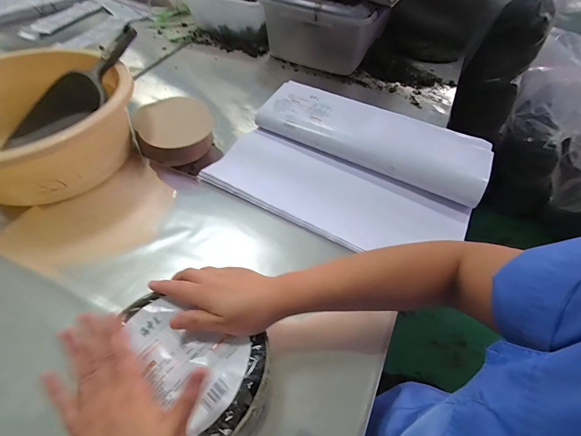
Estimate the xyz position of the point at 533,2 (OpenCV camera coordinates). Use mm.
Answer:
(680, -600, 849)

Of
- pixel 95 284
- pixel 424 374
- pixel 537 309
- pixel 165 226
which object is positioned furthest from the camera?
pixel 424 374

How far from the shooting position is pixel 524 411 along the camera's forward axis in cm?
20.1

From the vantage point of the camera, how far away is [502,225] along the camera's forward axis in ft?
4.51

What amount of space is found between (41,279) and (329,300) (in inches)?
16.66

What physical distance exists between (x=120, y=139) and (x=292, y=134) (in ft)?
1.10

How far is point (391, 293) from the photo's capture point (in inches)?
13.65

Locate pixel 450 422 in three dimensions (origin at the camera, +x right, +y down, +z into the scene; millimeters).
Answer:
(131, 167, 241)

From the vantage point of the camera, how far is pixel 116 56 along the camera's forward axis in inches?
24.33

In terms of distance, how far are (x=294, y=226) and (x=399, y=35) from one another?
0.78m

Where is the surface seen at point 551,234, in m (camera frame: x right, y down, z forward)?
(1.144, 0.074, 1.289)

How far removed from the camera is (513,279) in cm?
27.0

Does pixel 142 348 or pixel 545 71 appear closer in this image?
pixel 142 348

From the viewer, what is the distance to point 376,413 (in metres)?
0.41

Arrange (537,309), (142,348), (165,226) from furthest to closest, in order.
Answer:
(165,226) → (142,348) → (537,309)

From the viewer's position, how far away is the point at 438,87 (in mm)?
854

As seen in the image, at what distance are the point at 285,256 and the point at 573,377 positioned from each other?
1.215 feet

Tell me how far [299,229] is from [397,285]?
0.21 meters

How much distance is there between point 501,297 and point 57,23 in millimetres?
1425

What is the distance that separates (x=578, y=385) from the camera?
18.1 cm

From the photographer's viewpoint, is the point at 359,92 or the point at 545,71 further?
the point at 545,71

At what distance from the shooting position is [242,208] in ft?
1.79

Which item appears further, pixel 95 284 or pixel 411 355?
pixel 411 355
